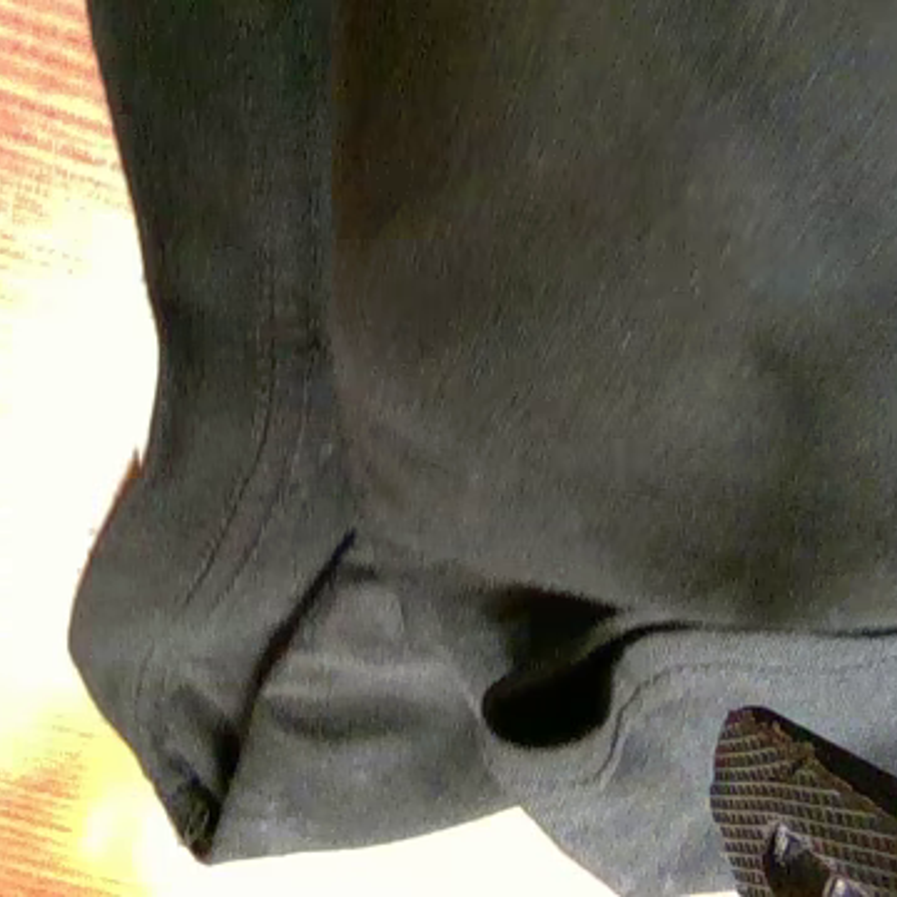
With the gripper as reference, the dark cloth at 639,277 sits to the right.
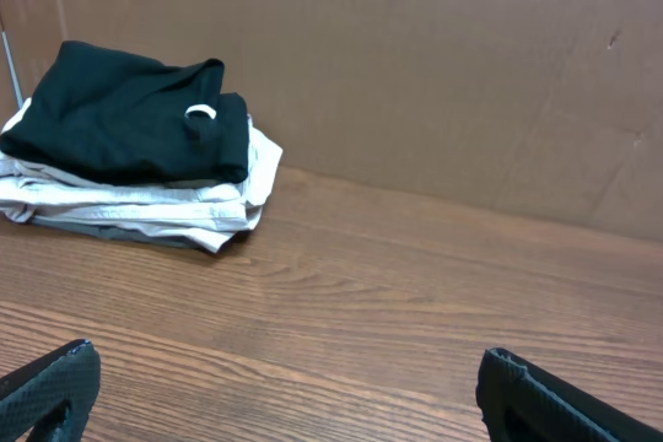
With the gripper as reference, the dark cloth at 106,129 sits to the left.
